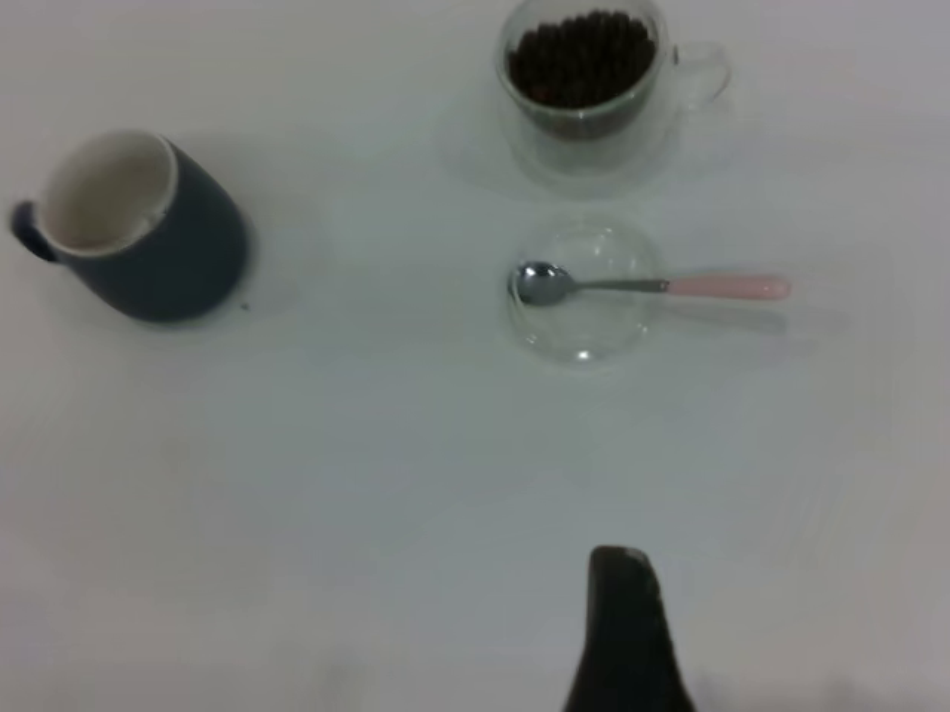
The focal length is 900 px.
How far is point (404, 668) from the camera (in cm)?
44.3
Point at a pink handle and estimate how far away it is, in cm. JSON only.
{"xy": [763, 288], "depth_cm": 42.6}
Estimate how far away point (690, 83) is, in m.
0.530
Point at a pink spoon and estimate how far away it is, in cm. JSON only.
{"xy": [542, 282], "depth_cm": 49.6}
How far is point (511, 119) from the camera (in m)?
0.545
